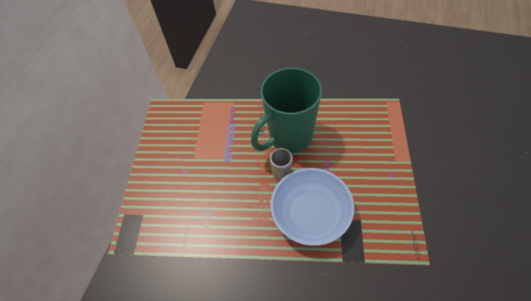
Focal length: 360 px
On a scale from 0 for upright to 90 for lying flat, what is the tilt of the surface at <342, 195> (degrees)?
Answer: ~33 deg
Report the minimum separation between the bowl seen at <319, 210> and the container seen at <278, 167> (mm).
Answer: ~5 millimeters
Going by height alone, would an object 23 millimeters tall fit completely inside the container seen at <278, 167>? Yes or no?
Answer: yes
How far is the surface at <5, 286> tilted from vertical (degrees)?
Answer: ~0 deg
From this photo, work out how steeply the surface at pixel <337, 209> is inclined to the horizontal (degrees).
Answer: ~42 deg
